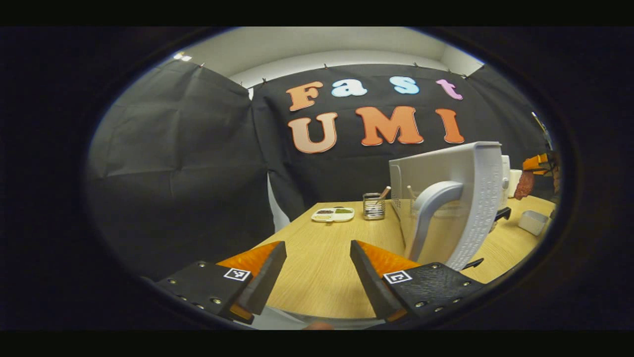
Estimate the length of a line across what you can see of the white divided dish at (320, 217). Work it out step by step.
True span ≈ 17.8 cm
Opposite edges: (312, 214), (354, 214)
Span in pixels = 354 - 312 = 42 px
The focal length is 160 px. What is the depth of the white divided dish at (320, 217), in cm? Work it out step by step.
Depth = focal length * true span / span in pixels = 160 * 17.8 / 42 = 67.8 cm
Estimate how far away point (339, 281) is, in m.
0.239
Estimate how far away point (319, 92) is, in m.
0.961
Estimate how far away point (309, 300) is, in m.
0.190
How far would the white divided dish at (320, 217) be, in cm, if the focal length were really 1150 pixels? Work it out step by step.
Depth = focal length * true span / span in pixels = 1150 * 17.8 / 42 = 487.4 cm
